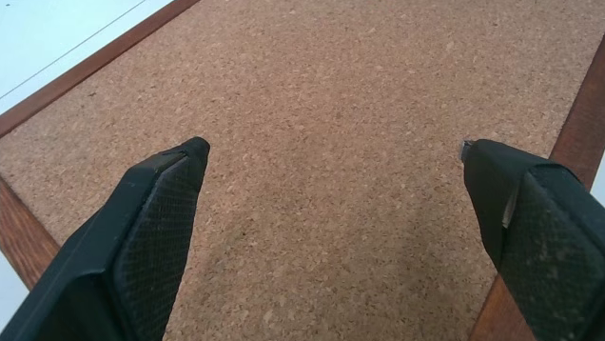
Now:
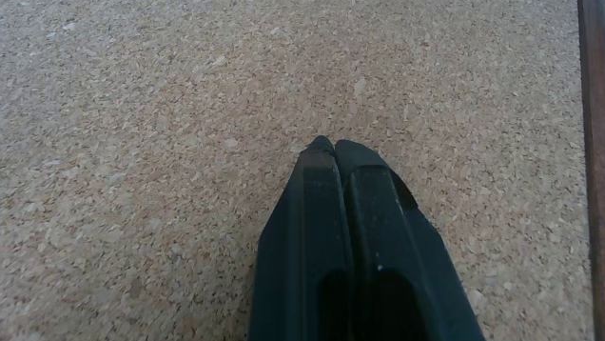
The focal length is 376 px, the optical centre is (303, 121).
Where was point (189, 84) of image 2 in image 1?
[356, 41]
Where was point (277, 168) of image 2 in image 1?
[401, 78]
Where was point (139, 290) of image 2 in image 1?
[339, 117]
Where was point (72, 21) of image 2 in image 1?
[293, 9]
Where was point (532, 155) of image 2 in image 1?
[546, 82]
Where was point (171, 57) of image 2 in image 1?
[346, 28]
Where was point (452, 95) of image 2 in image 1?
[505, 52]
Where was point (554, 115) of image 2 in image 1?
[569, 64]
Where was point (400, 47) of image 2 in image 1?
[478, 26]
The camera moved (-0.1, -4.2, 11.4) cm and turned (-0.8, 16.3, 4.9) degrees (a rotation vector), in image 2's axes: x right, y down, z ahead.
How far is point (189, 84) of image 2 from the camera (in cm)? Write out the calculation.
Same point in image 1: (356, 41)
Lens distortion: small
Without the rotation = (356, 41) rotated by (0.8, -16.3, -4.9) degrees = (241, 36)
Shift in x = 241 - 189 = 52 px
Pixels from centre = 241 - 303 = -62 px
Depth = (focal length * move right - pixels from centre * move ahead) / shift = (376 * (-0.1) - (-62) * 11.4) / 52 = (-37.6 - (-706.8)) / 52 = 669.2 / 52 = 12.9 cm
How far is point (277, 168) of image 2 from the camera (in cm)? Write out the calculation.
Same point in image 1: (401, 78)
Lens distortion: small
Without the rotation = (401, 78) rotated by (0.8, -16.3, -4.9) degrees = (288, 71)
Shift in y = 71 - 168 = -97 px
Pixels from centre = 71 - 121 = -50 px
Depth = (focal length * move down - pixels from centre * move ahead) / shift = (376 * (-4.2) - (-50) * 11.4) / (-97) = (-1579.2 - (-570)) / (-97) = -1009.2 / (-97) = 10.4 cm
